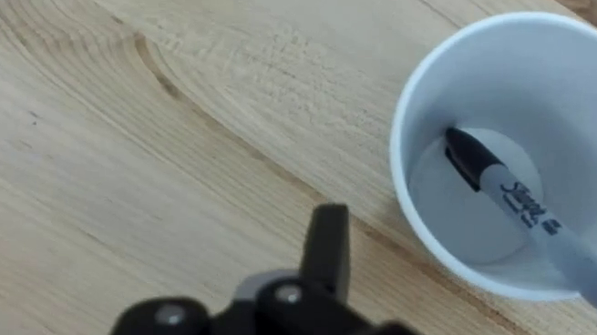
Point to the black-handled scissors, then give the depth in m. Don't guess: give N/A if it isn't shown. N/A
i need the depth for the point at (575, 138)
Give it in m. 0.243
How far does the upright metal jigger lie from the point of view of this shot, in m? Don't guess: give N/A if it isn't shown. N/A
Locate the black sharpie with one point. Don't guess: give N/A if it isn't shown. (532, 209)
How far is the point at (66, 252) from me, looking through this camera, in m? 0.305
